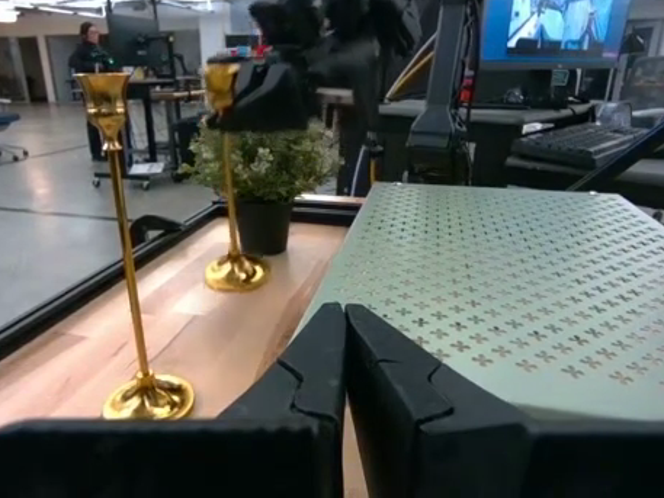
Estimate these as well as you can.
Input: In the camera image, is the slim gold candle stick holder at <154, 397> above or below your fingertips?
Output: below
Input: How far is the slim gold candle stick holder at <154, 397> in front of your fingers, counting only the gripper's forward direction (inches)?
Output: 8.0
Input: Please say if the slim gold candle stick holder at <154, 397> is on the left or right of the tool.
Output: left
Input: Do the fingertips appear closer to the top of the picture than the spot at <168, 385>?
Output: yes
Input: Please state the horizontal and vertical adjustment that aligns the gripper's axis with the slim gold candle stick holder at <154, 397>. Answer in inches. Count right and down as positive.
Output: (-4.9, 7.2)
